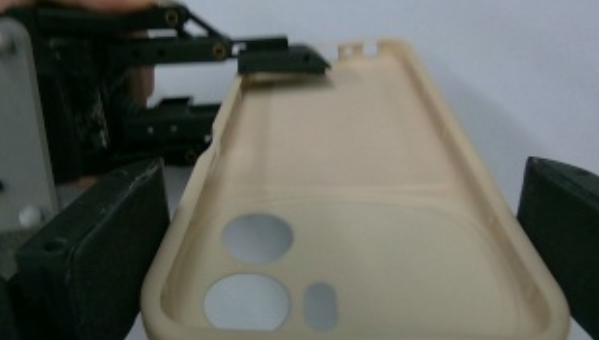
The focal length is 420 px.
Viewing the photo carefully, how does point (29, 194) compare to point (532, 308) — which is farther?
point (29, 194)

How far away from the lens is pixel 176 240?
0.089m

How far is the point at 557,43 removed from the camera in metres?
0.253

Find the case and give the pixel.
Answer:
(352, 172)

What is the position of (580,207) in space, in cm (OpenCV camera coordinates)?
(4.9, 0.7, 7.3)

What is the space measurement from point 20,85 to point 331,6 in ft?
0.824

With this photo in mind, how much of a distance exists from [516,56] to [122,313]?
0.264m

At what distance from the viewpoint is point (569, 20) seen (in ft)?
0.851

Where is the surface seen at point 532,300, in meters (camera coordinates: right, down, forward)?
(0.043, 0.024, 0.078)

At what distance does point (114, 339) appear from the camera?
0.071 meters

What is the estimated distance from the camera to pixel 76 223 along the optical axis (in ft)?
0.219

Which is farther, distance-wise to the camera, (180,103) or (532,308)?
(180,103)

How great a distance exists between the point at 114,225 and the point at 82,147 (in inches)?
4.57

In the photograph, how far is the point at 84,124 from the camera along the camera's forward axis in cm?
16.7

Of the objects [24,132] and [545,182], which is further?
[24,132]

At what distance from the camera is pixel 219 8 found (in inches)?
14.03

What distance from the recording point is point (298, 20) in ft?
1.062
